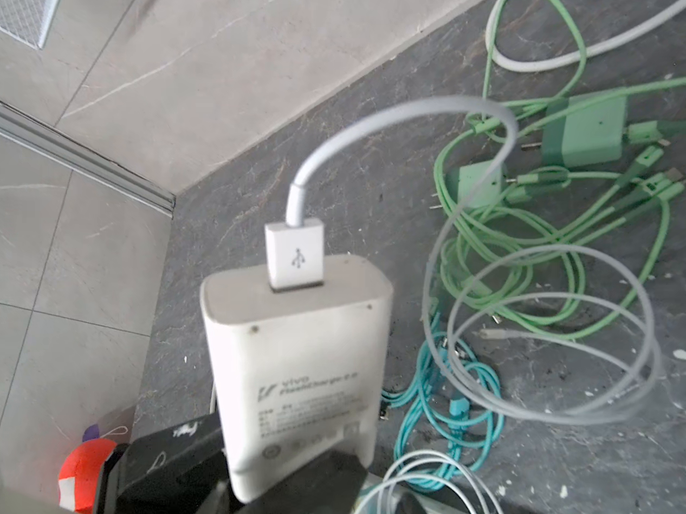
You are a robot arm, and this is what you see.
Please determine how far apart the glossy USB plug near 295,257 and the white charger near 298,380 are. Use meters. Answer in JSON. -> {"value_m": 0.027}
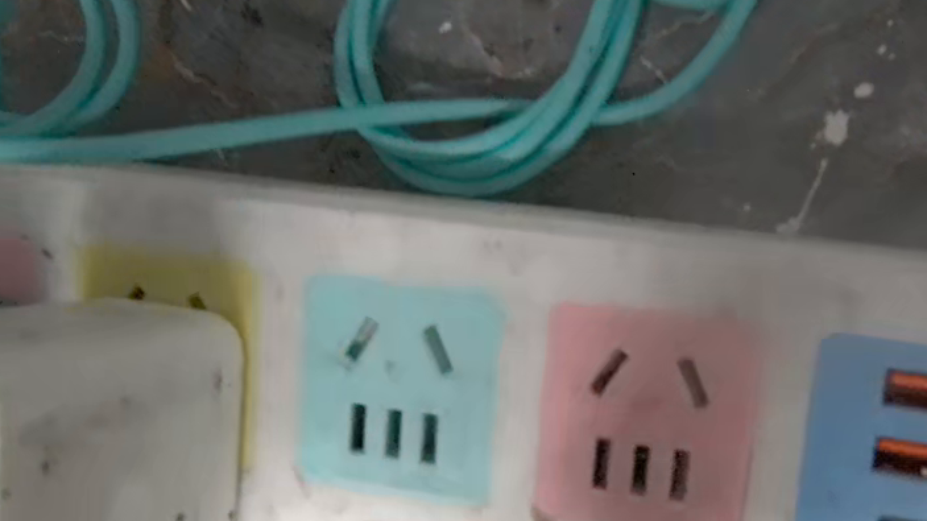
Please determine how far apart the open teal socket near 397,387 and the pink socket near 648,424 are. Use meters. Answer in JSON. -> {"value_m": 0.042}
